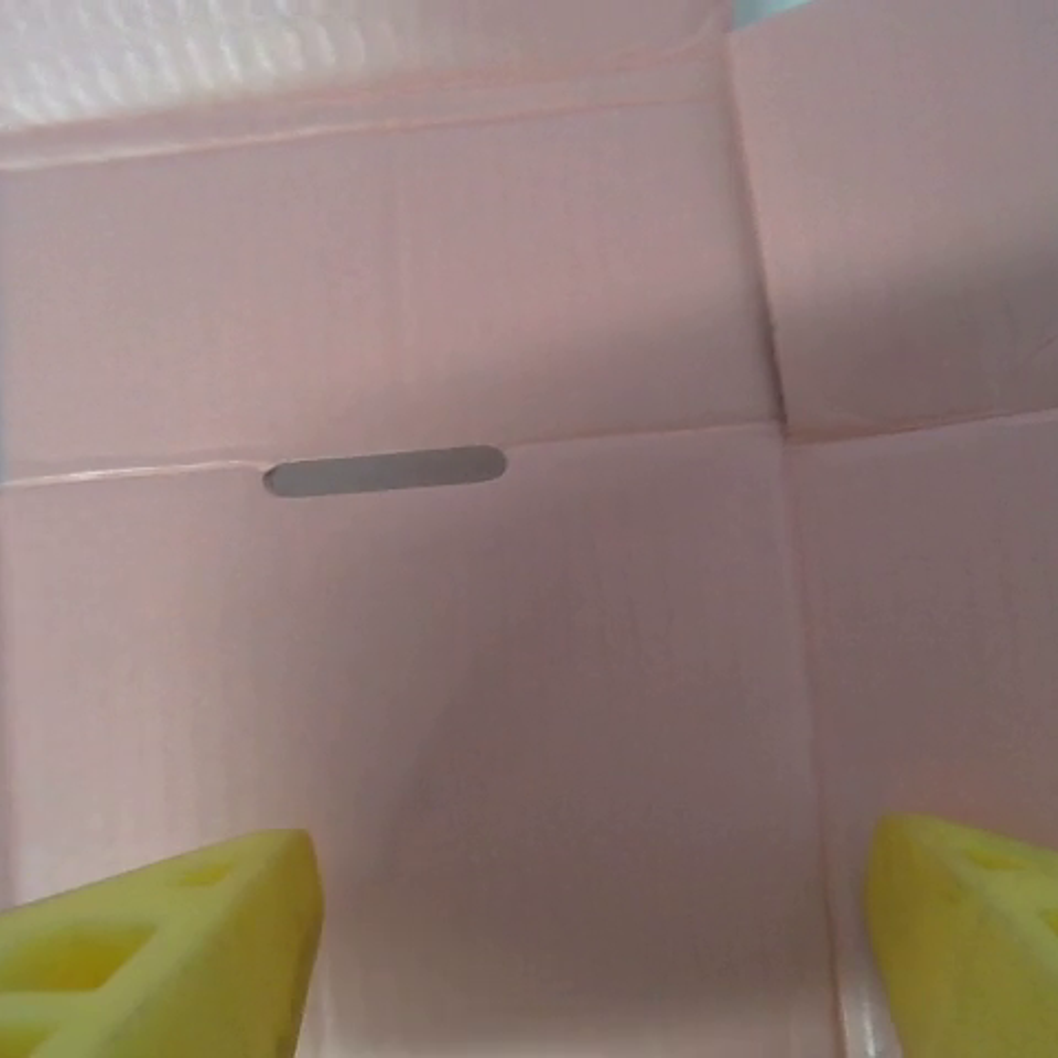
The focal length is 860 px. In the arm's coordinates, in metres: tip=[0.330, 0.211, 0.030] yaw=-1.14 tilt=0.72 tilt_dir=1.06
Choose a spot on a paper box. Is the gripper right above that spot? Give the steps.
Paper box: at (741, 342)
Spot straight below the gripper: (608, 844)
Offset right in the picture ≈ 0.015 m
Offset up in the picture ≈ 0.059 m
Picture right, in the arm's axes = (cos(yaw), sin(yaw)) = (cos(-1.14), sin(-1.14)) = (0.418, -0.909)
Picture up, in the arm's axes = (-sin(yaw), cos(yaw)) = (0.909, 0.418)
Move = offset right × picture right + offset up × picture up = 0.015 × (0.418, -0.909) + 0.059 × (0.909, 0.418) = (0.060, 0.011) m
New position = tip + move = (0.330, 0.211) + (0.060, 0.011) = (0.390, 0.222) m
Length of the move = √(0.060² + 0.011²) = 0.061 m
Lined up (within 0.02 m)? 0.061 ≥ 0.02, so no
